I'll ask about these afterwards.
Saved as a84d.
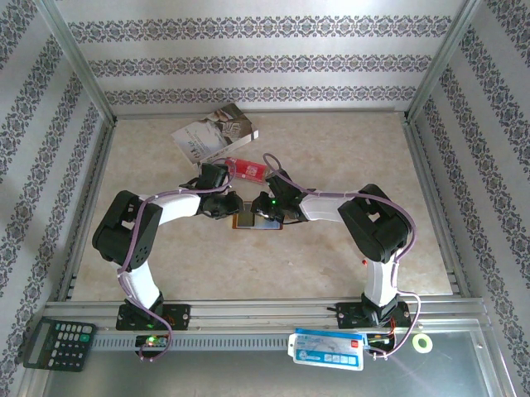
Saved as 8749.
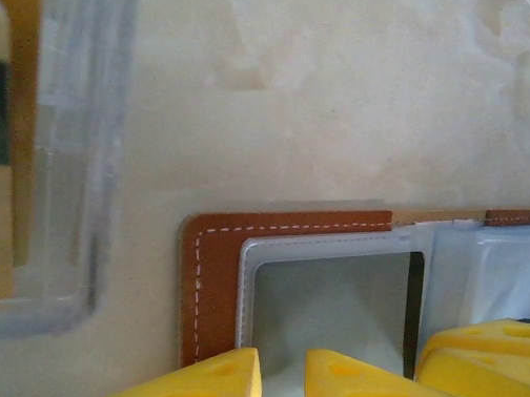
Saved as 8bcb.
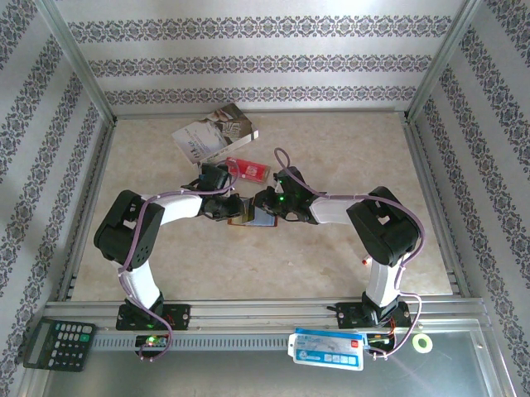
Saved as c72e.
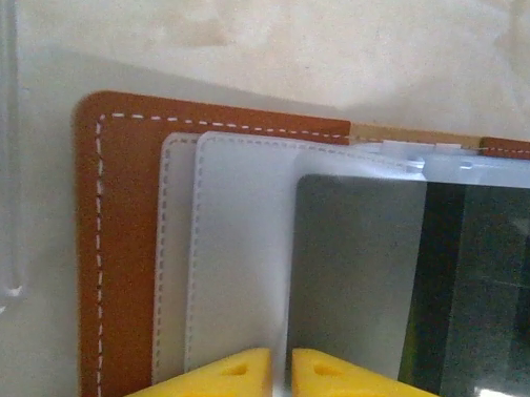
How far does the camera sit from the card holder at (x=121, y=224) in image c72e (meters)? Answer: Around 0.071 meters.
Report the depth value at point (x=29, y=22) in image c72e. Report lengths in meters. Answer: Around 0.067 meters.
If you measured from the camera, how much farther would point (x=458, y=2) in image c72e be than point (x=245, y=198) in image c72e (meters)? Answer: Around 0.032 meters.
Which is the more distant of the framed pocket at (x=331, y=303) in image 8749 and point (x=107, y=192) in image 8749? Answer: The framed pocket at (x=331, y=303) in image 8749.
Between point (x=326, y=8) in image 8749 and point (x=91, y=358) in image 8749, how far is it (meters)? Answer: Around 0.092 meters.
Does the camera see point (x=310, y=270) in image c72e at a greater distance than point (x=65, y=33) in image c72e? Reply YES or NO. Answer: YES.
